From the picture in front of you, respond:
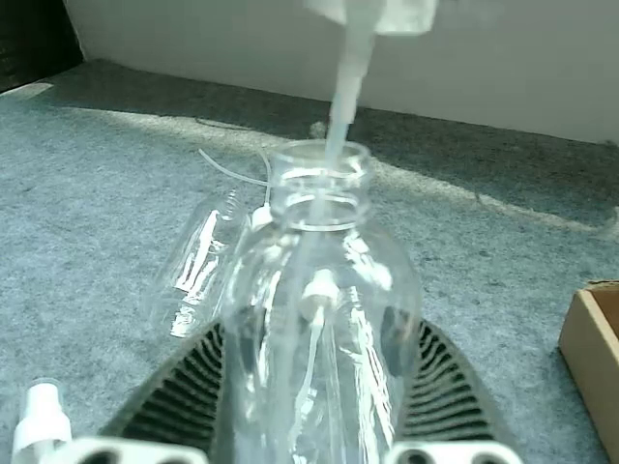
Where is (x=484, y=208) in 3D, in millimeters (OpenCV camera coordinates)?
(121, -18, 323)

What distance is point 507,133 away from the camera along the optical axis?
0.41 meters

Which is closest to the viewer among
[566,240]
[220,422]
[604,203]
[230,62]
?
[220,422]

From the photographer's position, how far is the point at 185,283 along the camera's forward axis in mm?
279

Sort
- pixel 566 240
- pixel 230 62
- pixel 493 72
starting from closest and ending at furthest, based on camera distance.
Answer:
1. pixel 566 240
2. pixel 493 72
3. pixel 230 62

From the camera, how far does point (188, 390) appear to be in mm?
91

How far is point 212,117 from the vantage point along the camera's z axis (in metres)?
0.48

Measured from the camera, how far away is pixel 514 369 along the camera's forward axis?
0.22 meters

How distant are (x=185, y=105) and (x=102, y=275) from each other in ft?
0.92

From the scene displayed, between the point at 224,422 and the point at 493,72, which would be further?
the point at 493,72

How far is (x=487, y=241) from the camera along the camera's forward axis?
0.29 metres

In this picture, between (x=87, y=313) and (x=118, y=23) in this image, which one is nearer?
(x=87, y=313)

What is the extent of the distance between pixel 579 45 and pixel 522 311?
0.798ft

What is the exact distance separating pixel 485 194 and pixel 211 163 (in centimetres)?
23.8

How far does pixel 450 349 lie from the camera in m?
0.10

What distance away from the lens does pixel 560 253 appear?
0.28 meters

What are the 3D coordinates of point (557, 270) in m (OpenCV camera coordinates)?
(0.146, 0.023, 0.270)

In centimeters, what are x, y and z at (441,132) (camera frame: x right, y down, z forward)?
(11.6, -9.6, 41.9)

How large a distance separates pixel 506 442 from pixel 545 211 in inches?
10.83

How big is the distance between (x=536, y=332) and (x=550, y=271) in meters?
0.05

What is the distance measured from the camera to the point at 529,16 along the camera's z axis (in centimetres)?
35.9

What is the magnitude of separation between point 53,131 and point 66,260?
24.3 cm

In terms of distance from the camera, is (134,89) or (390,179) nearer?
(390,179)
